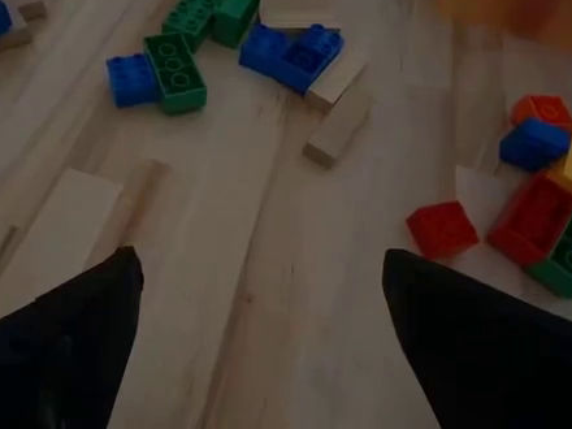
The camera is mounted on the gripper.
- 6 cm wide hole, the small red brick at x=442, y=229 pass or not
(Y/N)
- Y.
- Find the depth of the small red brick at x=442, y=229. (Unit: cm)
- 27.7 cm.
